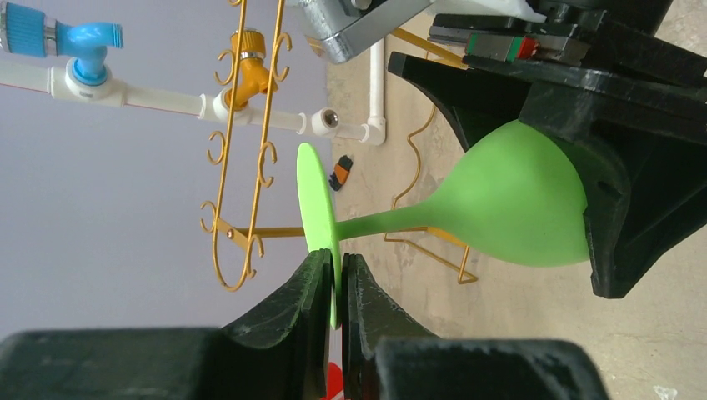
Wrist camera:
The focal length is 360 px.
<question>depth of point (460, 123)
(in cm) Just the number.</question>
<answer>19.3</answer>
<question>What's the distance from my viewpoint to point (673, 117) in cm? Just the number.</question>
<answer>9.6</answer>
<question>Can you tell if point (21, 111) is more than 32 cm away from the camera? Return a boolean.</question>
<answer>true</answer>
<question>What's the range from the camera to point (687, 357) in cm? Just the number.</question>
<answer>32.5</answer>
